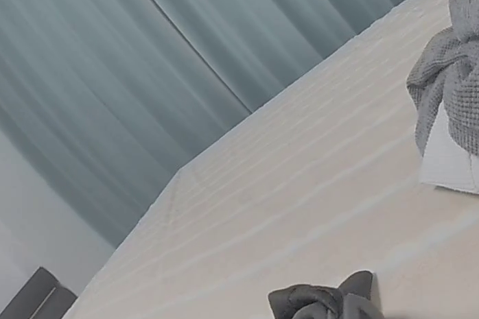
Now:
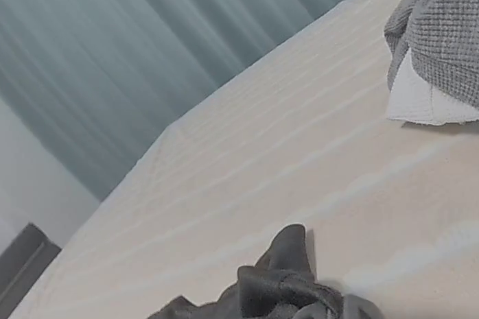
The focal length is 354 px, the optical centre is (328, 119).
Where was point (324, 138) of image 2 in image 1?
[353, 198]
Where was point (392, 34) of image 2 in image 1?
[415, 86]
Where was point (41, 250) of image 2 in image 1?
[53, 296]
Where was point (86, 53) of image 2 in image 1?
[95, 97]
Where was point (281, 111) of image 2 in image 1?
[300, 162]
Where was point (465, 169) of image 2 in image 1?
out of view
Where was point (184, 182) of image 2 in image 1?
[204, 235]
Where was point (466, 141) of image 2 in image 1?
out of view
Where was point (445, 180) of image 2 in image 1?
out of view
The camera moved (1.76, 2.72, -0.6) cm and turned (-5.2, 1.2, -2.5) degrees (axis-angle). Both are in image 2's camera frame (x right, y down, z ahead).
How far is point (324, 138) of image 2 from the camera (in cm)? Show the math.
In image 1: (353, 198)
Lens distortion: small
Without the rotation = (353, 198) rotated by (5.2, -1.2, 2.5) degrees = (343, 166)
Disparity in y = 166 - 138 = 28 px
Pixels from centre = 166 - 119 = 47 px
Depth = (focal length * move down - pixels from centre * move ahead) / disparity = (354 * 2.72 - 47 * (-0.6)) / 28 = (962.88 - (-28.2)) / 28 = 991.08 / 28 = 35.4 cm
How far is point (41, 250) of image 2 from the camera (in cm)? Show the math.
In image 1: (53, 296)
Lens distortion: too large to triangulate
Estimated depth: about 172.0 cm
